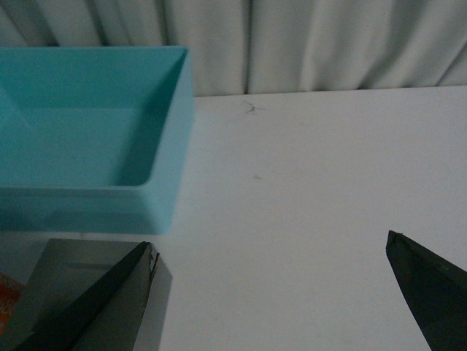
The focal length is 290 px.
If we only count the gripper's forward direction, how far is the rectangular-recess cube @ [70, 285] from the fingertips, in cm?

The rectangular-recess cube @ [70, 285] is 7.3 cm ahead.

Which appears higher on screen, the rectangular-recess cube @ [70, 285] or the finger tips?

The finger tips are higher in the photo.

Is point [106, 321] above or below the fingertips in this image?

In the image, point [106, 321] is below the fingertips.

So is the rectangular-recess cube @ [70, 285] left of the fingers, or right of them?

Easy: left.

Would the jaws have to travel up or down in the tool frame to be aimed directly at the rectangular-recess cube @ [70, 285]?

Move the gripper down.

